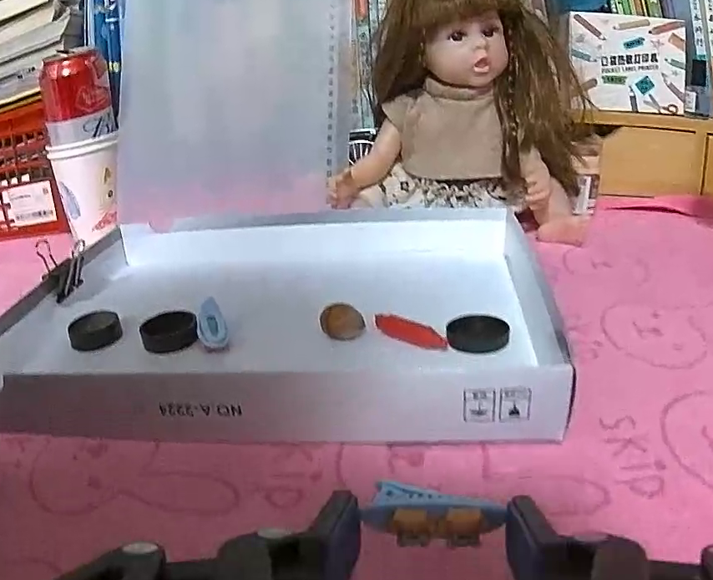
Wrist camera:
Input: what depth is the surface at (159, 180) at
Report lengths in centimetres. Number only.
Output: 55.0
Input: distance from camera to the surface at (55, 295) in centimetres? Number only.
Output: 37.7
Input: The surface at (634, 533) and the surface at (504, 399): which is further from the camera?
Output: surface at (504, 399)
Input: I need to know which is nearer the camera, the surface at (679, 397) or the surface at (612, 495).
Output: surface at (612, 495)
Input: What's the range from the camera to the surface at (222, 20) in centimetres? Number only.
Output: 53.3
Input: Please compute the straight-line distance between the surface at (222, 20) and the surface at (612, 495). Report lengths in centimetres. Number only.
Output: 51.2
